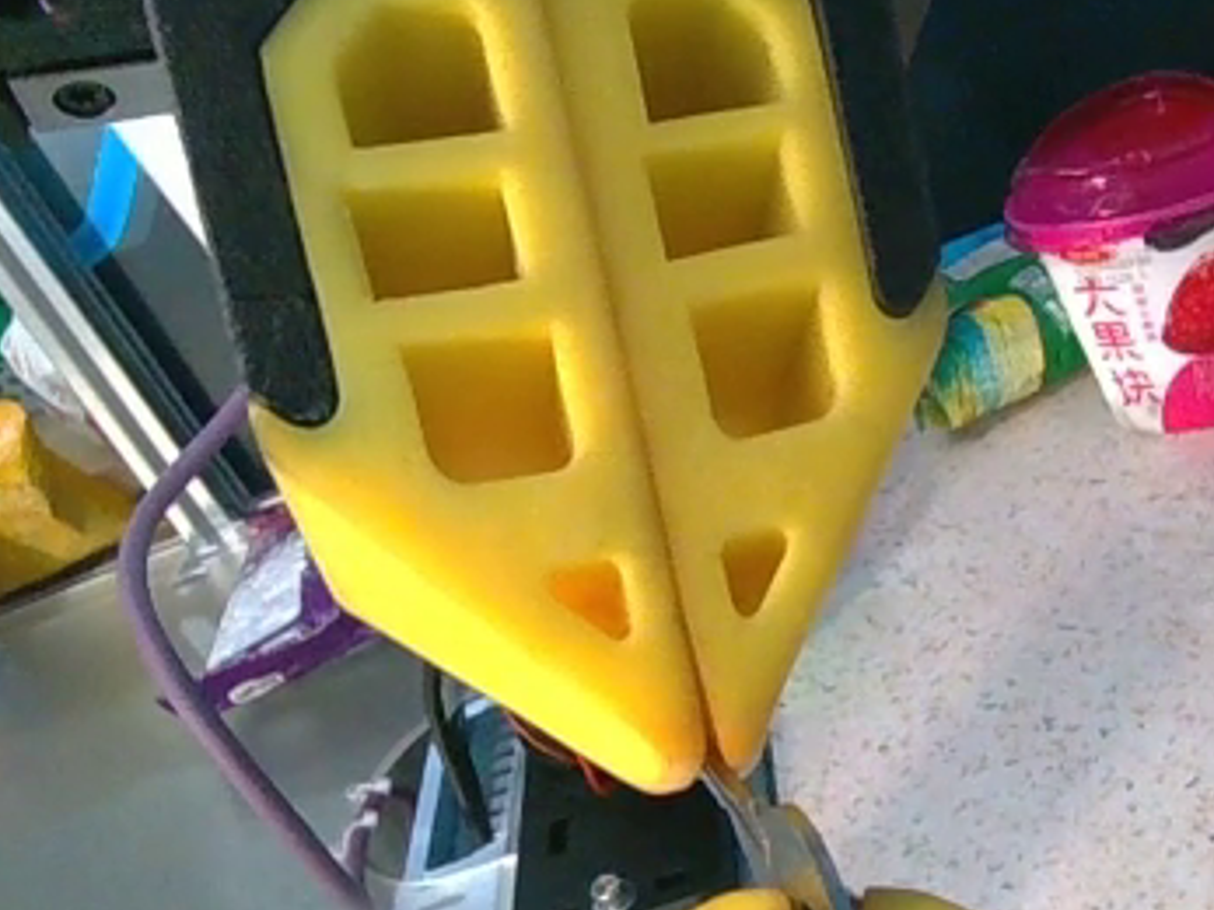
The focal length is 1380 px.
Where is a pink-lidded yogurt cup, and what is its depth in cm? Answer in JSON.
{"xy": [1152, 257], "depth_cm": 45.8}
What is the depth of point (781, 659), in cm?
9.9
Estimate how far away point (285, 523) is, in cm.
64.5
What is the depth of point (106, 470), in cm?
80.3
